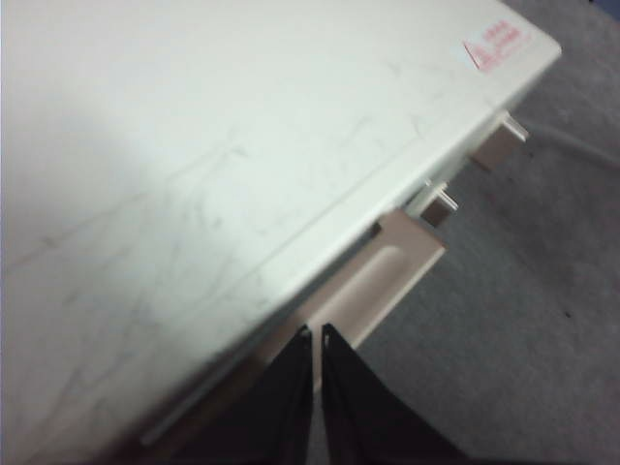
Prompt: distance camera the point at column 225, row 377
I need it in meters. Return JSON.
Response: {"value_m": 0.131}

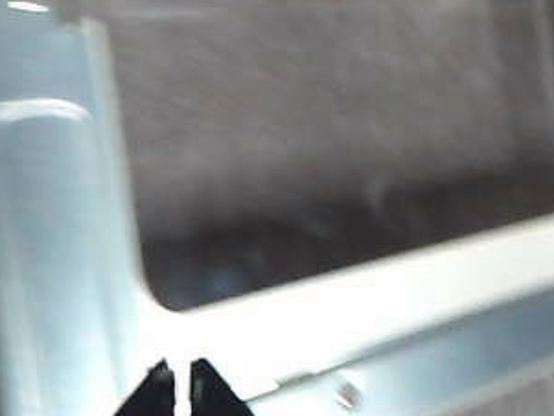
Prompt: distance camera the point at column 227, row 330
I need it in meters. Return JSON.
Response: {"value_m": 0.185}

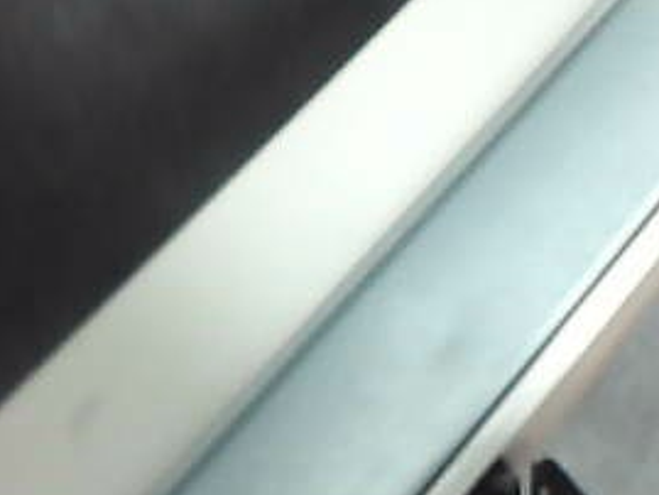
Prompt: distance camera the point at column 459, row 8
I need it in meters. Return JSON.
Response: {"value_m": 0.124}

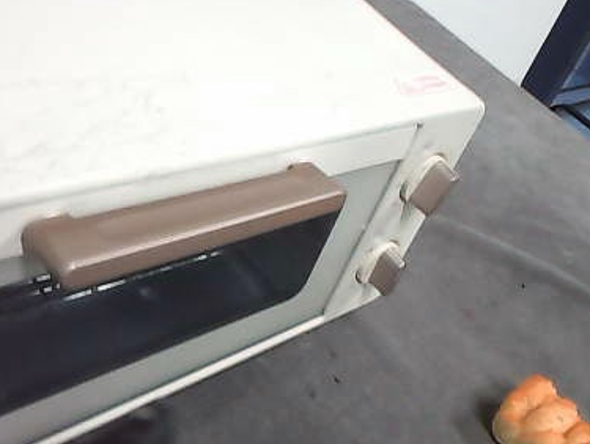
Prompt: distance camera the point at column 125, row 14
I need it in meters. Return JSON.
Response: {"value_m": 0.354}

